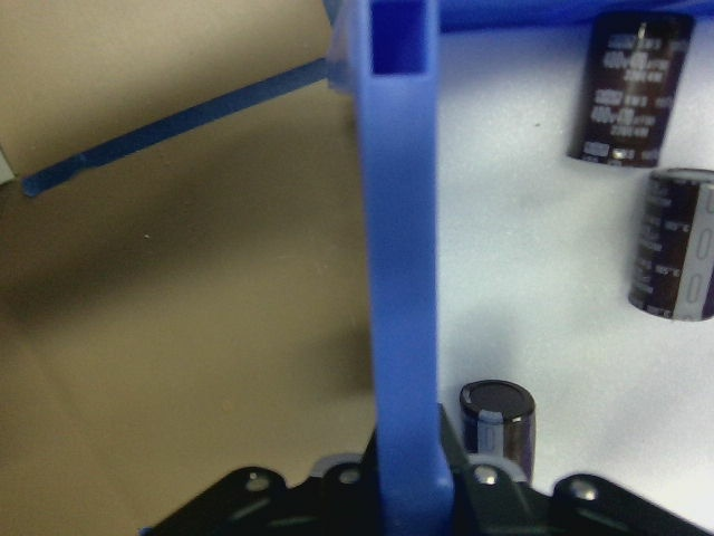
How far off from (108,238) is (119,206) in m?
0.020

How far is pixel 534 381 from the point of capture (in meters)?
0.311

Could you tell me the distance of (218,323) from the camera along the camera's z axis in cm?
30.6

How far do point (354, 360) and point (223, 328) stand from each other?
0.080 meters

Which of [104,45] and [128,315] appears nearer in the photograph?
[104,45]

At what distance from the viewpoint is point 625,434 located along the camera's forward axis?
32.9cm

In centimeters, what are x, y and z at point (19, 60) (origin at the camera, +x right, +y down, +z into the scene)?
(-17.0, -10.3, 25.5)

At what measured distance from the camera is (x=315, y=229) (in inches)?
11.42

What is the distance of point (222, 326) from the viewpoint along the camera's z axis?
0.306 meters

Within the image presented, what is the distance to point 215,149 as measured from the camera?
0.273m

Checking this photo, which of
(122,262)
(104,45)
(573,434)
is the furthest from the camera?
(573,434)

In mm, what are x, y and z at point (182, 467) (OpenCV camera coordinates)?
(-117, 129, 336)

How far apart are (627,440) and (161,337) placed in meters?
0.299

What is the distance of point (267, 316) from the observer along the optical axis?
1.004 ft

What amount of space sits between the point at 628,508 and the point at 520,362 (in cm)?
21.4

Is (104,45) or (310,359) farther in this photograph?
(310,359)

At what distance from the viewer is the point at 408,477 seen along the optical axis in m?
0.106

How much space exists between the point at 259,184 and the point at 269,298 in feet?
0.219

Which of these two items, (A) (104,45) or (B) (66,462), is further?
(B) (66,462)

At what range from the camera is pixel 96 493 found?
339mm

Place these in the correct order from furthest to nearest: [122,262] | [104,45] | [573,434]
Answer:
[573,434], [122,262], [104,45]

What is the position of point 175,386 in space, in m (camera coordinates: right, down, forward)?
(-0.114, 0.073, 0.318)

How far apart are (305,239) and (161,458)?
0.175 meters
